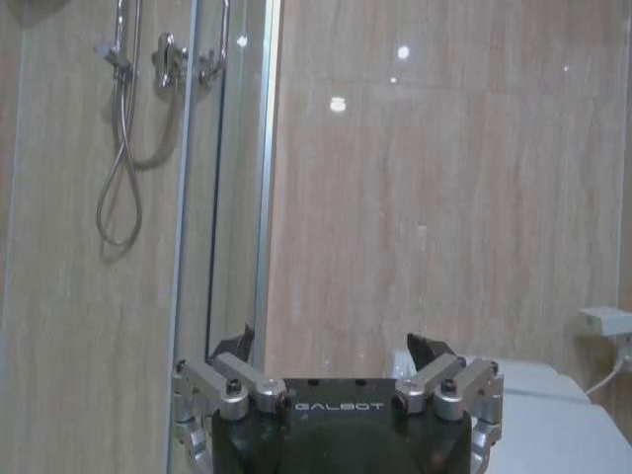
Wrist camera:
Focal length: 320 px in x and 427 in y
camera depth of the shower hose seen at (123, 148) (cm): 100.2
the surface at (63, 24) depth (from camera) (cm): 103.9
the surface at (120, 248) distance to camera (cm): 98.7
line length the shower hose seen at (123, 148) to the surface at (434, 108) (cm): 96.9
camera depth of the surface at (424, 246) (cm): 93.5
depth reading for the surface at (113, 186) (cm): 100.4
3D distance between the surface at (63, 24) and the surface at (424, 246) (cm): 126.2
depth at the surface at (358, 224) (cm): 95.2
